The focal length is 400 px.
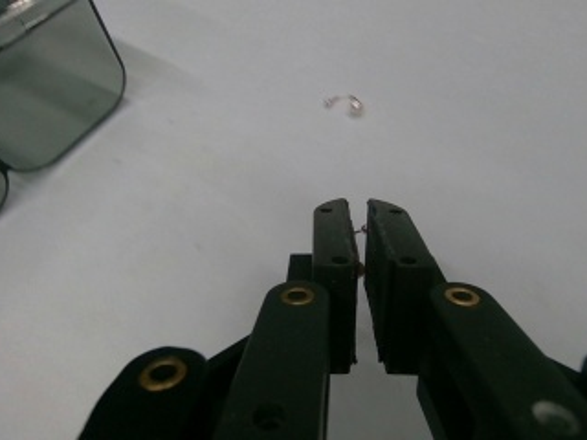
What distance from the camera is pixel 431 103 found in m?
0.165

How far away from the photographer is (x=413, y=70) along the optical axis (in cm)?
17.6

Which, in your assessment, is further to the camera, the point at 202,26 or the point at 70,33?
the point at 202,26

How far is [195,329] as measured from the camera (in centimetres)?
12.3

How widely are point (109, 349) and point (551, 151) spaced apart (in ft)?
0.558

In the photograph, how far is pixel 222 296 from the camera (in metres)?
0.128

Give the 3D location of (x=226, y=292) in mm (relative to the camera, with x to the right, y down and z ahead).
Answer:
(-21, 23, 128)

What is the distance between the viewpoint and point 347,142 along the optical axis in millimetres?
157

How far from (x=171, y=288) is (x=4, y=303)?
5.2cm

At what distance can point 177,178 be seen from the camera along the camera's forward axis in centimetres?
15.4

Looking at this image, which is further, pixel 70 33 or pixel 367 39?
pixel 367 39

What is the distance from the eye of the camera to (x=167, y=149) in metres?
0.162

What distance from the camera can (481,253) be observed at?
12.8cm

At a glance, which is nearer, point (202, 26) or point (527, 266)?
point (527, 266)

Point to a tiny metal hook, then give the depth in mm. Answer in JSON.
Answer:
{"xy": [354, 105], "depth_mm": 167}

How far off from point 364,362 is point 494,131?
4.18 inches

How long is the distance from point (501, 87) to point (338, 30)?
0.082 meters

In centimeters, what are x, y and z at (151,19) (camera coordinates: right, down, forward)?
(-7.2, -10.2, 20.8)
